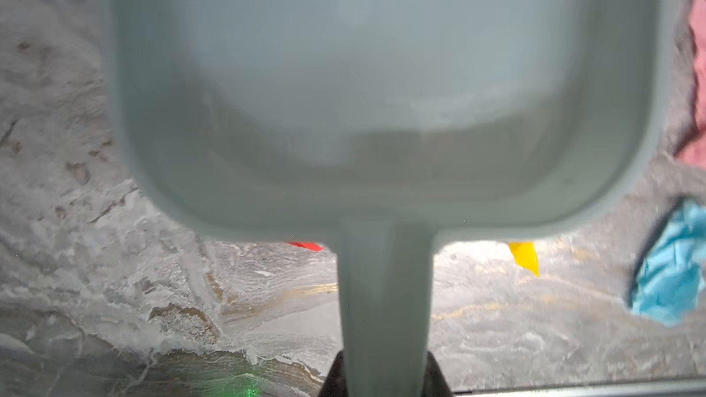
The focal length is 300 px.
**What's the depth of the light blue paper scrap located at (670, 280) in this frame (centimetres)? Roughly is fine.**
I'd say 22 cm.

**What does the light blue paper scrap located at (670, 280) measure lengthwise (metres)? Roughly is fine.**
Maybe 0.09 m.

